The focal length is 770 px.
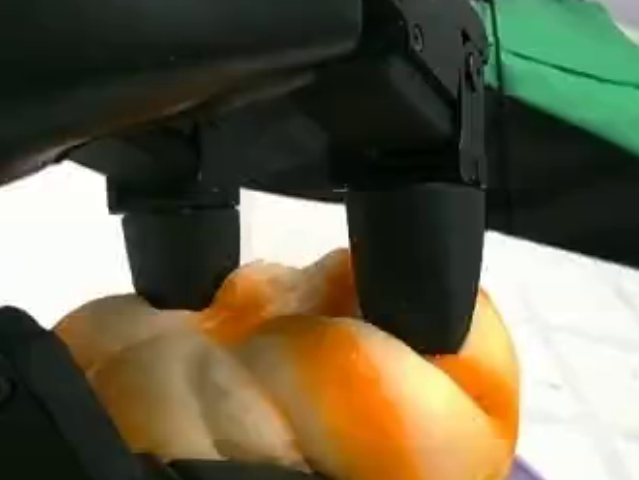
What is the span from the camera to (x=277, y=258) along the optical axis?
0.424m

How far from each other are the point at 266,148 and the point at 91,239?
0.995 ft

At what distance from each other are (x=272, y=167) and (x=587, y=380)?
1.159ft

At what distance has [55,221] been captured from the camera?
38.8 centimetres

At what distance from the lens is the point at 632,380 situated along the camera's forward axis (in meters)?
0.426

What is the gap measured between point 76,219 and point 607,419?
29.0 cm

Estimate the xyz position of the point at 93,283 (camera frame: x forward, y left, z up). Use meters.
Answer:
(0.351, 0.101, -0.020)

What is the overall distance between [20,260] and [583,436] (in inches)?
10.84

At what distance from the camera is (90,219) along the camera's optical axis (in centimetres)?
40.1

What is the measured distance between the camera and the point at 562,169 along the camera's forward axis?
2.366 ft

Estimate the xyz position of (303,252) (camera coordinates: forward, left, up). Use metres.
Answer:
(0.438, 0.009, -0.007)

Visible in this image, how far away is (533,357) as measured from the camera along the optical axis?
1.359 feet

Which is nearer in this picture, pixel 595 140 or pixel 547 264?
pixel 547 264

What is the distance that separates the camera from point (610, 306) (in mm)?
507

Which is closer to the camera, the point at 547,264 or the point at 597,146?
the point at 547,264

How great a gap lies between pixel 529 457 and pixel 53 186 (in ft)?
0.920

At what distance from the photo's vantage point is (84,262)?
0.364m

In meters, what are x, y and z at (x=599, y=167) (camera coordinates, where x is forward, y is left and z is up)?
(0.719, -0.269, 0.070)

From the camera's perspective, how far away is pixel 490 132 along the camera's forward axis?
0.706m

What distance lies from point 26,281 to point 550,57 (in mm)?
577
